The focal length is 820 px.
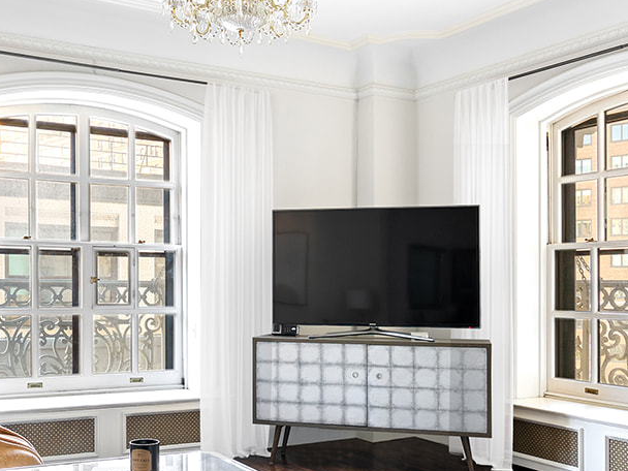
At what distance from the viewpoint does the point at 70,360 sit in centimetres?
509

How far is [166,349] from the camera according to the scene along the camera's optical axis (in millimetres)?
5467

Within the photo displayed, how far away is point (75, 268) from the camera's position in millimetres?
5143

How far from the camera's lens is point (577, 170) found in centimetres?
535

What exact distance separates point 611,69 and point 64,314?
3527 mm

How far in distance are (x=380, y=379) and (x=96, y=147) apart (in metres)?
2.34

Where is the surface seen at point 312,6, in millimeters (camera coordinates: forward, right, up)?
(3293, -16, 889)

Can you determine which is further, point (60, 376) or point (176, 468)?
point (60, 376)

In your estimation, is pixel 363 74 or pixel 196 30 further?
pixel 363 74

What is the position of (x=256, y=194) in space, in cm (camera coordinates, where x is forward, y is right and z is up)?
(548, -39, 26)

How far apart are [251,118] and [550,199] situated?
201cm

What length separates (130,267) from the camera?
534 cm

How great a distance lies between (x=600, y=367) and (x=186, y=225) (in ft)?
9.03

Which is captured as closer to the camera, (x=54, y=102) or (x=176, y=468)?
(x=176, y=468)

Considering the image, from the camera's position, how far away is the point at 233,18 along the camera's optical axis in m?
3.27

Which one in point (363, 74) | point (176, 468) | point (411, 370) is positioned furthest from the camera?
point (363, 74)

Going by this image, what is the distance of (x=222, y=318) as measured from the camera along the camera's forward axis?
524 cm

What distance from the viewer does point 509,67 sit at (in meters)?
5.36

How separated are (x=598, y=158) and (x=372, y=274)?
1.53 metres

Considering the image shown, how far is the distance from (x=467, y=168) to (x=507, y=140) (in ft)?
1.08

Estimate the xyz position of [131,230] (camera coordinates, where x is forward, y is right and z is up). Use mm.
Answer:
(5361, -1210, 26)

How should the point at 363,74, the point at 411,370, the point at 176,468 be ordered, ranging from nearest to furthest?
the point at 176,468
the point at 411,370
the point at 363,74

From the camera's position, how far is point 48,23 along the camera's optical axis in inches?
189
